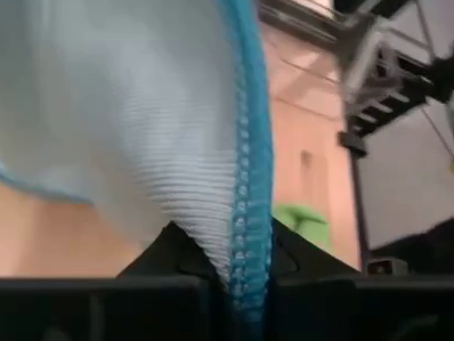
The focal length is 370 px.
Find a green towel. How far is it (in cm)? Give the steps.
Pixel: (297, 216)
Edges: (277, 204), (330, 237)
Size in pixels = sqrt((330 - 277)^2 + (237 - 204)^2) = 62 px
Actual size ≈ 7.3 cm
Depth = focal length * actual size / size in pixels = 370 * 7.3 / 62 = 43.6 cm
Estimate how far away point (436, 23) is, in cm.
262.6
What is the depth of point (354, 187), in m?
0.562
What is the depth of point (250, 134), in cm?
7.9
